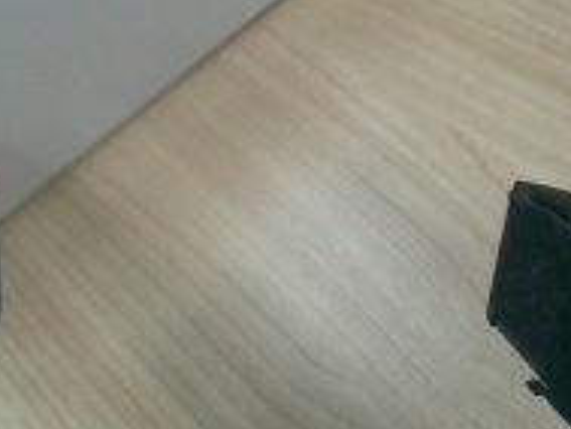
The estimated depth of the spot at pixel (463, 288) from the camera is 22.1 centimeters.
The distance from the camera to the spot at pixel (19, 237) is 23.4 centimeters.
Along the camera's viewing axis, the spot at pixel (351, 188) is 24.1 centimeters out.
Between the spot at pixel (321, 67) and the spot at pixel (22, 122), the one more in the foreground is the spot at pixel (22, 122).
In the real scene, the spot at pixel (463, 288) and the spot at pixel (351, 188) are separated by 5.0 centimeters, point to point.
The depth at the spot at pixel (13, 409) is 20.3 centimeters.
The depth at the spot at pixel (155, 424) is 20.0 centimeters.
The direct distance between the spot at pixel (155, 424) and the spot at pixel (13, 409) works out to 4.7 centimeters.
